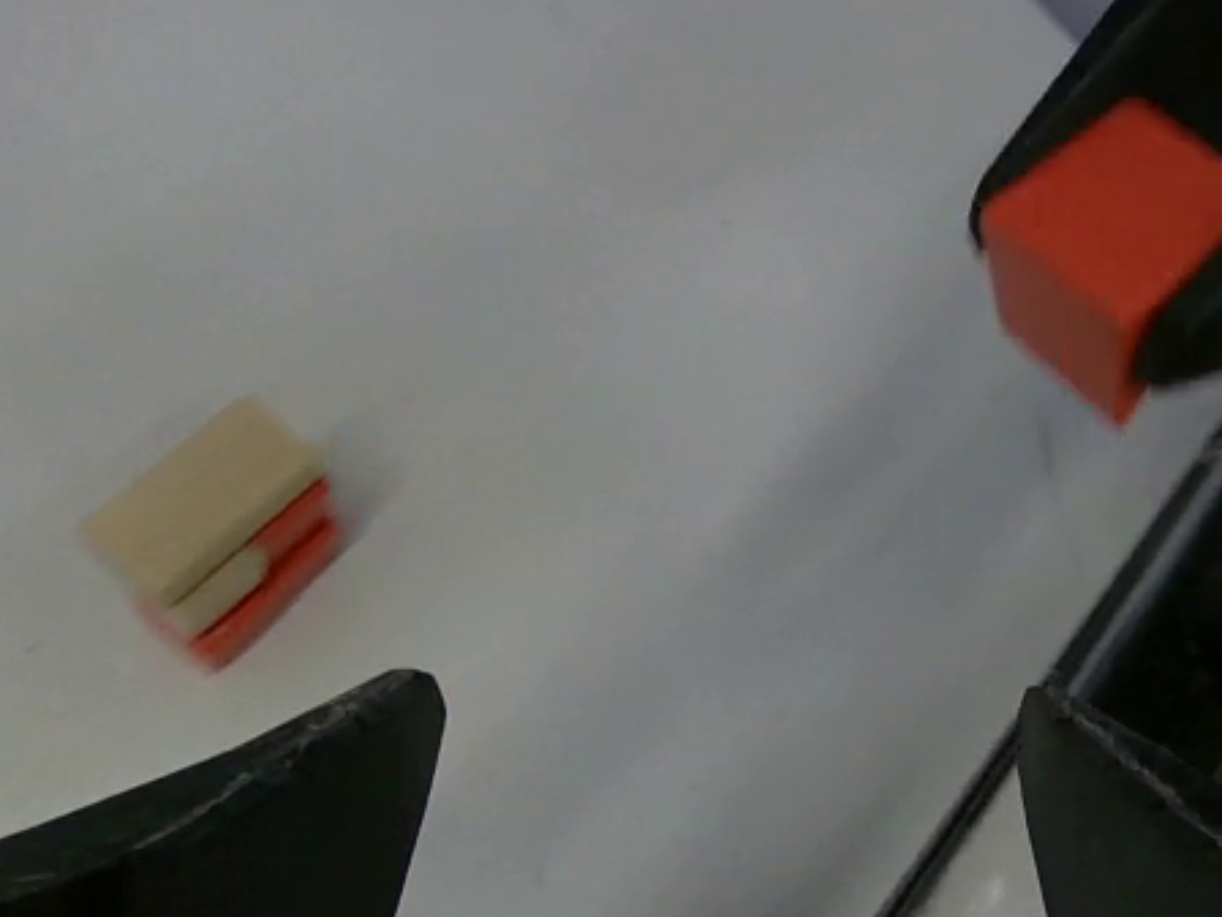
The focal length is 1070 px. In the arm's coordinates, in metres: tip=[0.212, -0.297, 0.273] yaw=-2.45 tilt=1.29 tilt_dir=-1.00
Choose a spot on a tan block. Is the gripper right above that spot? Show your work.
Tan block: pixel (186, 515)
Where the gripper would land: (458, 885)
Gap right in the image ~ -0.096 m
Gap up in the image ~ 0.087 m
Image right, in the arm's axes = (cos(yaw), sin(yaw)) = (cos(-2.45), sin(-2.45)) = (-0.770, -0.638)
Image up, in the arm's axes = (-sin(yaw), cos(yaw)) = (0.638, -0.770)
Move = gap right * image right + gap up * image up = -0.096 * (-0.770, -0.638) + 0.087 * (0.638, -0.770) = (0.129, -0.006) m
Goal = tip + move = (0.212, -0.297) + (0.129, -0.006) = (0.341, -0.303) m
Length of the move = sqrt(0.129**2 + (-0.006)**2) = 0.129 m
Lined up (within 0.02 m)? 0.129 >= 0.02, so no
